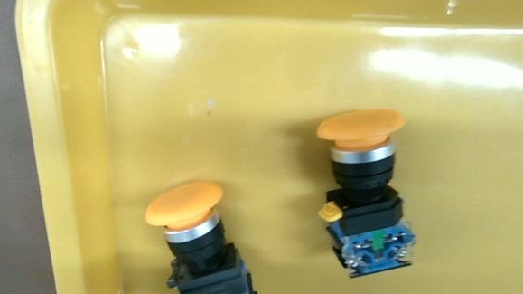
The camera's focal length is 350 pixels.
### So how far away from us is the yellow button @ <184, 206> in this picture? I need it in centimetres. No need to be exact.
16cm

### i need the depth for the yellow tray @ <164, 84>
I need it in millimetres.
172mm

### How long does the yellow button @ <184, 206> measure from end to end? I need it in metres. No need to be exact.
0.04m

